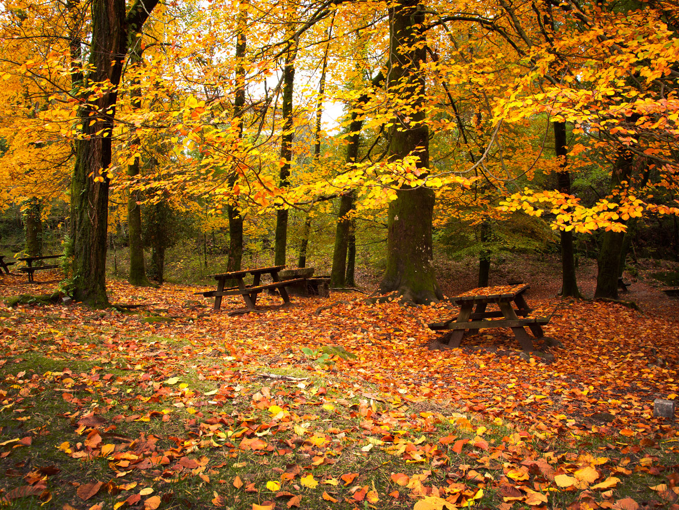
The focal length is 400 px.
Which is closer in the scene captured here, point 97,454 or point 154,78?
point 97,454

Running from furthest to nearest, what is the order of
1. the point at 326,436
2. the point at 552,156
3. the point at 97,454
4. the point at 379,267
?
1. the point at 379,267
2. the point at 552,156
3. the point at 326,436
4. the point at 97,454

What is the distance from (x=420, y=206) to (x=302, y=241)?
9.15m

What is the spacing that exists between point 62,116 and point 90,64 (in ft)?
8.63

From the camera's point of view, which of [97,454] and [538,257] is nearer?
[97,454]

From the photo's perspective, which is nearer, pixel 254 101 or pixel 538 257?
pixel 254 101

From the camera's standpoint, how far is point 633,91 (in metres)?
4.63

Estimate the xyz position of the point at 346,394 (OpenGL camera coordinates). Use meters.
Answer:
(0.07, -1.27, -3.60)

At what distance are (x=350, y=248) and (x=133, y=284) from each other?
8.44 metres

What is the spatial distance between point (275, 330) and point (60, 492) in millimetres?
4890

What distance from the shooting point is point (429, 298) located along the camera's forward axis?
8.03 metres

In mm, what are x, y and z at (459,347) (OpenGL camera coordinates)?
(1811, -1385, -5954)

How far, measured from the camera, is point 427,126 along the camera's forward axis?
871 cm

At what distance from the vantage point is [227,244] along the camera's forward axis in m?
22.5

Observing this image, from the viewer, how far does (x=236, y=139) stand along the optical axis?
3.86 meters

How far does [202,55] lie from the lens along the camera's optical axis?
19.5 ft

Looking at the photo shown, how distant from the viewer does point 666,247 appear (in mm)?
21218

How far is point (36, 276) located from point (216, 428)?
15.2m

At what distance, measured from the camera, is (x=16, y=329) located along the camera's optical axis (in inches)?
192

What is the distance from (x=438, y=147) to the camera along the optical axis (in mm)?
14737

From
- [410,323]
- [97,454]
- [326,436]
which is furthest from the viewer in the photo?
[410,323]

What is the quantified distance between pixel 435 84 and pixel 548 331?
6.63 meters

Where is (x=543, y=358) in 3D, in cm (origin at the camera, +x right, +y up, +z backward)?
(278, -140, -536)
